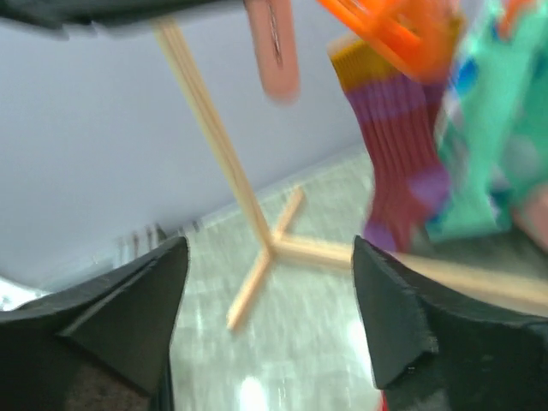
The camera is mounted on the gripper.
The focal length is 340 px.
(1) Quick one: depth of the point at 137,121 in cm? Number only.
Solution: 54.5
(2) In three-dimensional space, how far apart are the point at 260,98 and the teal sock seen at 480,153 in cm? Number only.
Solution: 36.4
(3) I need to know which is nearer the camera, the point at 487,43 or the purple-striped sock seen at 398,163.
Solution: point at 487,43
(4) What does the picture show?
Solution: A gripper's view of a wooden rack with colorful sock-like items hanging at the right, against a plain pale wall.
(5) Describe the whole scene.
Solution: Two dark gripper fingers reach in from the bottom of a tilted, blurry view. Beyond them is a light wooden frame standing on a pale surface, in front of a grey-white wall. At the upper right hang a purple and mustard striped sock and a teal patterned sock-like item, with orange clip-like objects above.
(6) How far is the point at 137,121 away from the purple-striped sock seen at 398,163 in cm? Number only.
Solution: 41.3
